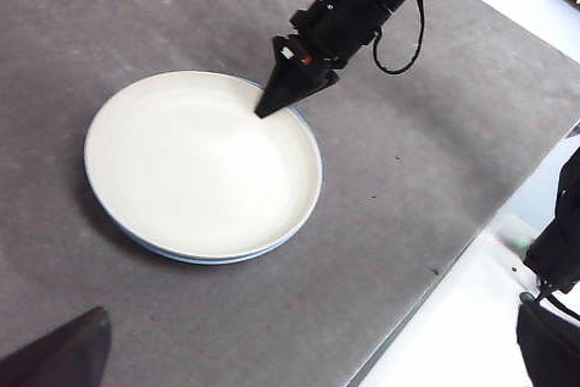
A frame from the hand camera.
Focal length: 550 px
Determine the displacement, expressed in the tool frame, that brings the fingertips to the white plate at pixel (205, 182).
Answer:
left: 4.2 inches, then down: 4.4 inches, then forward: 15.4 inches
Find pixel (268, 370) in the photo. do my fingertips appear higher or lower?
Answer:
higher
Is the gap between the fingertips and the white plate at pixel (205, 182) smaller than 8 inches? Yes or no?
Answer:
no
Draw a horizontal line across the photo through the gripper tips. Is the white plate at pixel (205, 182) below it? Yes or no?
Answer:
no
